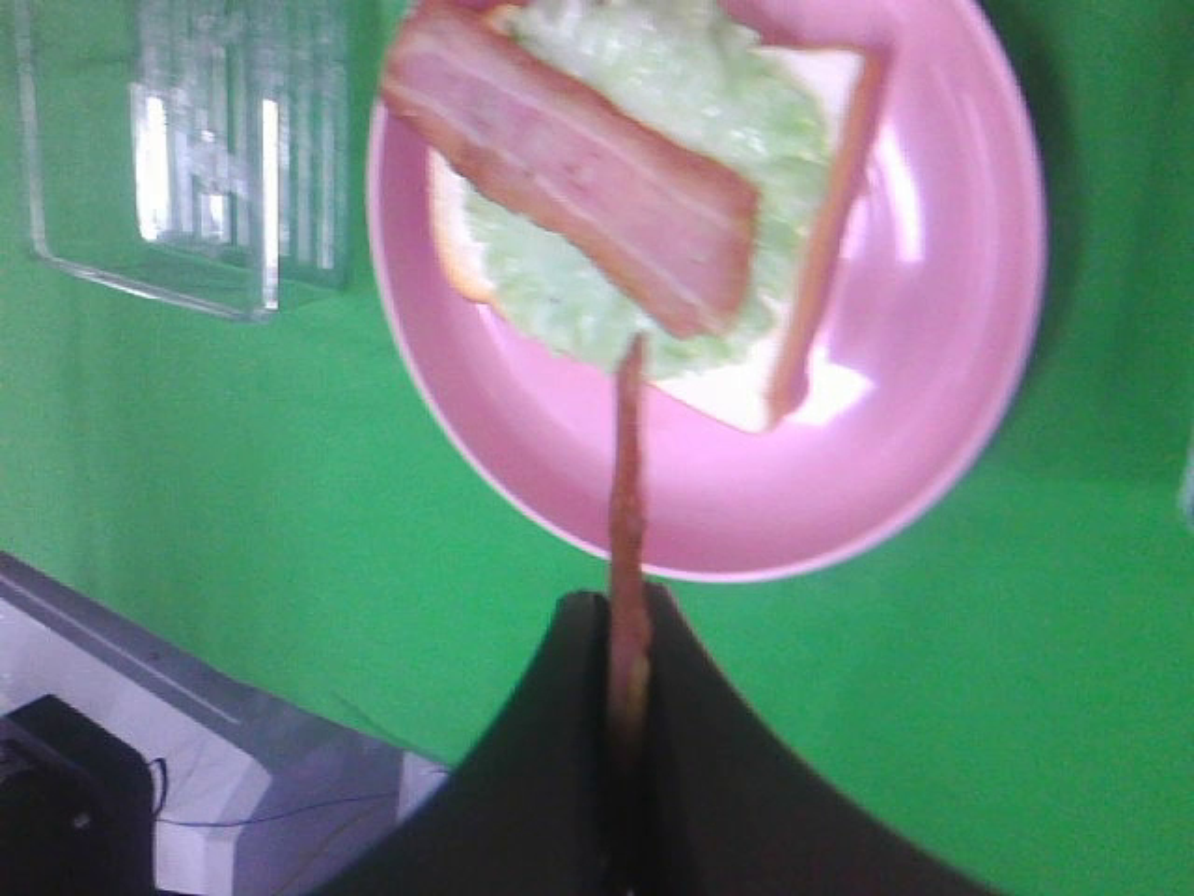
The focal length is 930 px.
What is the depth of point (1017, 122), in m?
0.221
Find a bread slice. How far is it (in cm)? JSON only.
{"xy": [752, 392], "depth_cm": 27.0}
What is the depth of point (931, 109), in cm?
25.0
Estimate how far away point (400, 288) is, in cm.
32.0
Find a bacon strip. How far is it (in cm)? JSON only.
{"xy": [661, 215], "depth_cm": 26.6}
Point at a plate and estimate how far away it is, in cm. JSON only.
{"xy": [922, 346], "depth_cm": 26.7}
